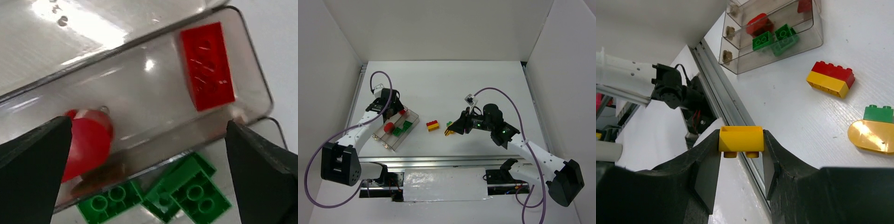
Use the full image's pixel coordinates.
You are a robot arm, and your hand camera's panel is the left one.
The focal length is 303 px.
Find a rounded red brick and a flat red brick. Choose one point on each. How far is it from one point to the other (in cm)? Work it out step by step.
Rounded red brick: pixel (87, 140), depth ≈ 21.5 cm
Flat red brick: pixel (207, 66), depth ≈ 23.3 cm
Gap in the image plane ≈ 10.3 cm
Depth gap = 23.3 - 21.5 = 1.8 cm
Total distance = √(gap in the image plane² + depth gap²) = √(10.3² + 1.8²) = 10.5 cm
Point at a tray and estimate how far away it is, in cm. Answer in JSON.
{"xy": [67, 21], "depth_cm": 24.0}
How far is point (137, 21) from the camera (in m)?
0.24
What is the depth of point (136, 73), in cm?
25.0
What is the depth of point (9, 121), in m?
0.24
